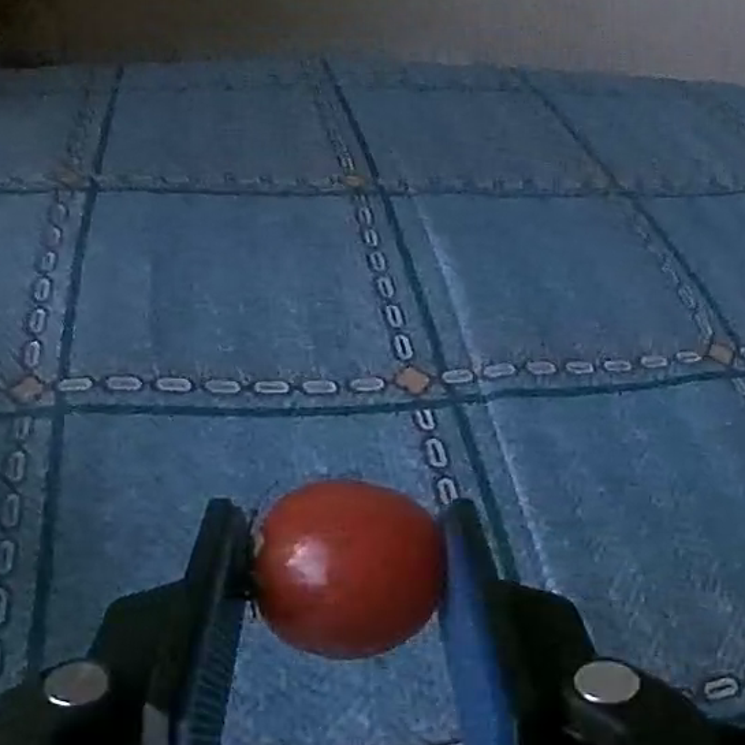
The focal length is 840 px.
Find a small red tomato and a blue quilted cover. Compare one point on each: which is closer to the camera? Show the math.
Small red tomato: pixel (346, 565), depth ≈ 10.4 cm
Blue quilted cover: pixel (583, 305), depth ≈ 32.4 cm
Compare the depths: 10.4 < 32.4
Closer: small red tomato
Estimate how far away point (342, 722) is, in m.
0.185
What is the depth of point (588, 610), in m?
0.216
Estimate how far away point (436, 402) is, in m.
0.275
